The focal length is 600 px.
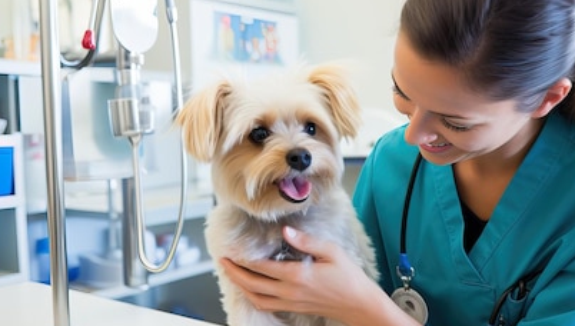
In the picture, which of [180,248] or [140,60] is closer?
[140,60]

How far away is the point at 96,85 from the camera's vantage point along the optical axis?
7.20ft

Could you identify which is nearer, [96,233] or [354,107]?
[354,107]

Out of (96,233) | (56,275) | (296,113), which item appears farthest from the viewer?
(96,233)

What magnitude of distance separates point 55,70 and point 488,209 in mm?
815

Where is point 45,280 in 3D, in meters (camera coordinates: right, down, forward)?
(-0.78, 0.38, 2.00)

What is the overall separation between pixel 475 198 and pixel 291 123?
36 cm

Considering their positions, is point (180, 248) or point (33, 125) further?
point (180, 248)

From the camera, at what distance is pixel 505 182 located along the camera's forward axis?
1010 millimetres

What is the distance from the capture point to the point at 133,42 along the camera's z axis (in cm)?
120

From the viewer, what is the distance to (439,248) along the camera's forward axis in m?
1.03

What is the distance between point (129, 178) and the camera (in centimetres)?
207

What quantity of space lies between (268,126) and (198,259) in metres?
1.60

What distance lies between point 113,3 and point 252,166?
0.48 metres

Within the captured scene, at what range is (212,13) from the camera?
104 inches

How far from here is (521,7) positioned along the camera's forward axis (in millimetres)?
784

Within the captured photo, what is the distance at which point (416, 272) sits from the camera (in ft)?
3.51

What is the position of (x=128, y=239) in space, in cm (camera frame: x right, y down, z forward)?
(-55, 27, 212)

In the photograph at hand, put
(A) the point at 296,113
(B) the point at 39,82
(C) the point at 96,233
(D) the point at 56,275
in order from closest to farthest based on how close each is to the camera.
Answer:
1. (A) the point at 296,113
2. (D) the point at 56,275
3. (B) the point at 39,82
4. (C) the point at 96,233

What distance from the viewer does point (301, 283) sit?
0.83 meters

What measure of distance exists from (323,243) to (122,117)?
1.75 ft

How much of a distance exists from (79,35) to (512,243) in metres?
2.60

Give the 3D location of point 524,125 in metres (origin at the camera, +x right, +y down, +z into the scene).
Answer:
(0.38, -0.06, 0.94)
